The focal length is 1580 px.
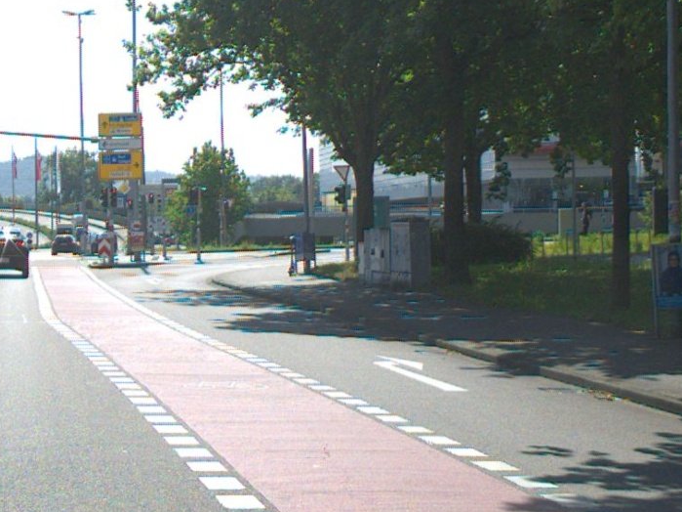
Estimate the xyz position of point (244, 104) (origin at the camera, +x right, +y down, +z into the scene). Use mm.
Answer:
(-2954, -4424, 48216)

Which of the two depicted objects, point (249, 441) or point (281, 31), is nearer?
point (249, 441)

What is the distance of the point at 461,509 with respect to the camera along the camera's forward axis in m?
9.13

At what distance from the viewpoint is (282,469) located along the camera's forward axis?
34.5 ft

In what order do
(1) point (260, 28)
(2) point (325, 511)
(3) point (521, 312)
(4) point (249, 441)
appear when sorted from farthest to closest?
(1) point (260, 28), (3) point (521, 312), (4) point (249, 441), (2) point (325, 511)

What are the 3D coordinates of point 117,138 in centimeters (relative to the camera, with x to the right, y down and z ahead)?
(-987, -497, 6920)

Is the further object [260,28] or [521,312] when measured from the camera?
[260,28]

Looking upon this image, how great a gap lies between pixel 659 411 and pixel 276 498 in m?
6.20

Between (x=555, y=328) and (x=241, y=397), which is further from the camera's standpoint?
(x=555, y=328)

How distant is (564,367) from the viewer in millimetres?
18129

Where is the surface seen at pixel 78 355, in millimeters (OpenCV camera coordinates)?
(-3326, 1197, 19795)

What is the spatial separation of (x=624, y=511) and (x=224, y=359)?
10.9 metres

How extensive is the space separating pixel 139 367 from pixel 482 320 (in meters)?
9.26

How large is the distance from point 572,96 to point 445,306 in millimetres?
5383

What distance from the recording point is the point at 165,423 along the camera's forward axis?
505 inches

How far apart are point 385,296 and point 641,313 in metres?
10.2

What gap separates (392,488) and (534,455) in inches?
75.4

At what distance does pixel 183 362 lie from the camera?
1884cm

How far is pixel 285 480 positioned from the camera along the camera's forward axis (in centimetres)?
1000

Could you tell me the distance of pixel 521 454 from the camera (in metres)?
11.5

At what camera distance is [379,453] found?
37.6ft

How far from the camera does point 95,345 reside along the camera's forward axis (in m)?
21.7

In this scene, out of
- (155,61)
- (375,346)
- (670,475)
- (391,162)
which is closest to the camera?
(670,475)
